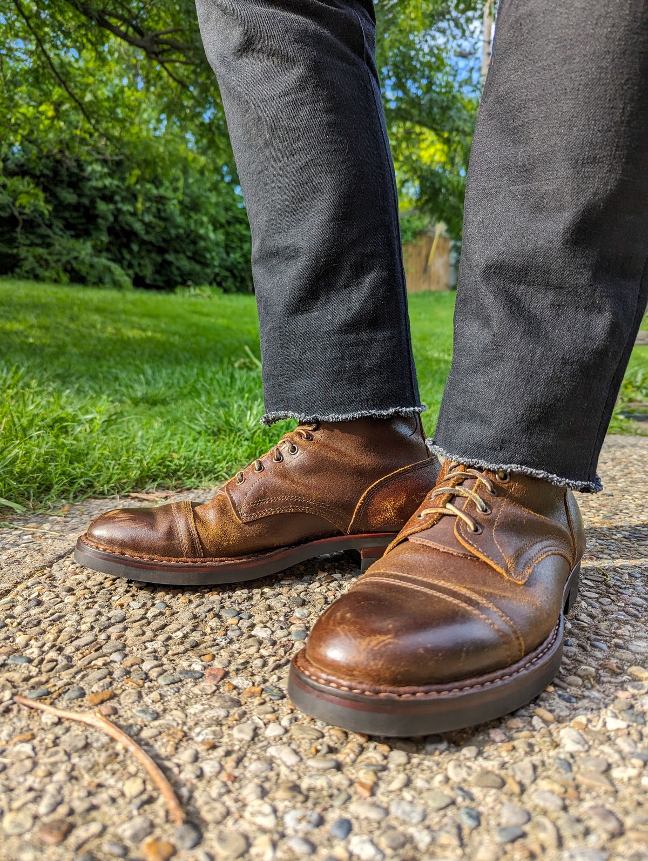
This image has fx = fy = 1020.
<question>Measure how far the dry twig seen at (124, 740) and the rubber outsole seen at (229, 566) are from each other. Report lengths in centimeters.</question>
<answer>17.6 centimeters</answer>
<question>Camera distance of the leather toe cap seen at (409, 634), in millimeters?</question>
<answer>476 millimeters</answer>
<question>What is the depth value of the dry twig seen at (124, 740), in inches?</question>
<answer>18.6 inches</answer>
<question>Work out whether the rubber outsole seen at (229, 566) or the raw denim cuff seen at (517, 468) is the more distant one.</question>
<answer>the rubber outsole</answer>
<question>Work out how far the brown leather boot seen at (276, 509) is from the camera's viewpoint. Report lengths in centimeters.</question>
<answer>63.6 centimeters</answer>
